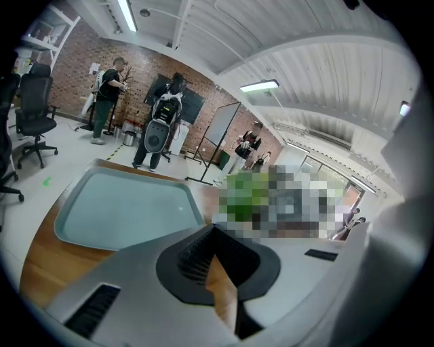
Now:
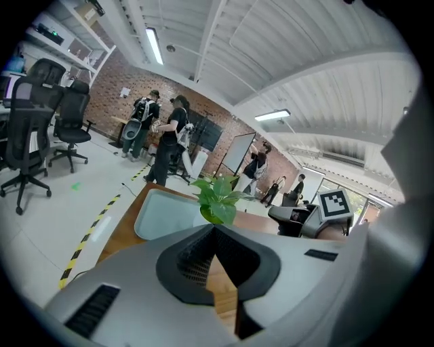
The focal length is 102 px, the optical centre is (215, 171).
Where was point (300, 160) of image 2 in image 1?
[285, 136]
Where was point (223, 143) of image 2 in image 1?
[205, 115]
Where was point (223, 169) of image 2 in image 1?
[206, 144]
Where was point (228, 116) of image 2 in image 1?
[211, 86]
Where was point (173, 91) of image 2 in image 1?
[148, 60]
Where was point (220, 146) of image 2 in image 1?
[202, 118]
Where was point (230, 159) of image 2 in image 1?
[212, 132]
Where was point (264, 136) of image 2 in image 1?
[250, 109]
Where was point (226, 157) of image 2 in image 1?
[209, 130]
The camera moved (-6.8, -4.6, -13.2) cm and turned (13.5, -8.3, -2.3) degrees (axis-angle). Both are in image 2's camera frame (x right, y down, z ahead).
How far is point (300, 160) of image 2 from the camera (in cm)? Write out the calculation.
In image 1: (285, 136)
Lens distortion: too large to triangulate
Depth by eye ≈ 464.1 cm
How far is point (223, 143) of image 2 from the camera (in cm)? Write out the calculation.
In image 1: (205, 115)
Lens distortion: small
Without the rotation = (205, 115) rotated by (-13.5, 8.3, 2.3) degrees = (222, 143)
Parallax in x = 222 − 223 = -1 px, too small to triangulate
Depth by eye ≈ 349.6 cm
